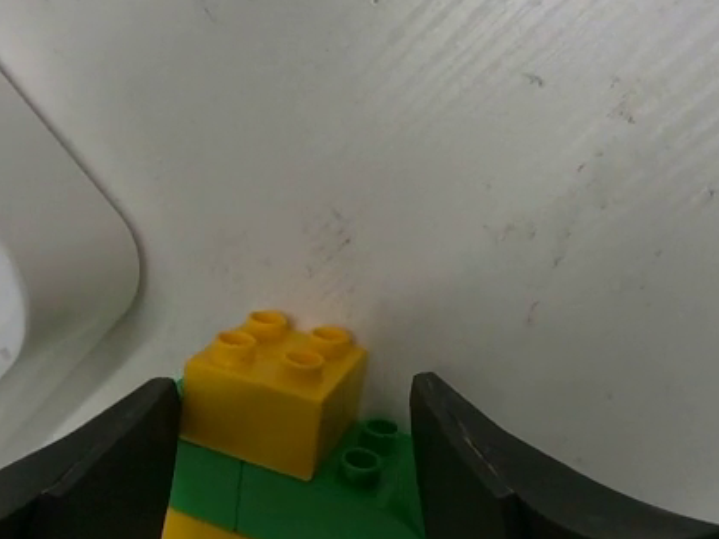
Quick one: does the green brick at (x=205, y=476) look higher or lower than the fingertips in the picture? lower
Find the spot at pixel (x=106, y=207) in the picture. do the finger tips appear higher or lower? lower
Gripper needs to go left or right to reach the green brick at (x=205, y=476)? left
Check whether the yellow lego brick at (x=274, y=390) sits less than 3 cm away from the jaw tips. yep
